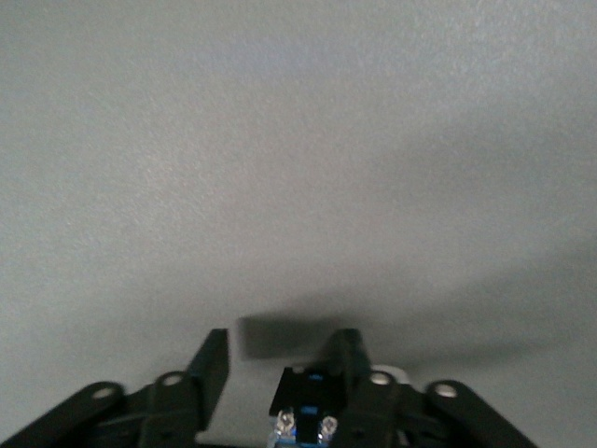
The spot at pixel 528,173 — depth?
About 0.139 m.
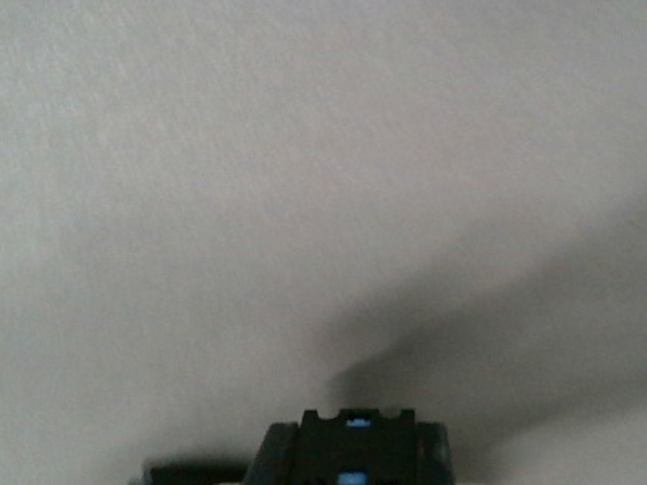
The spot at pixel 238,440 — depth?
About 0.186 m.
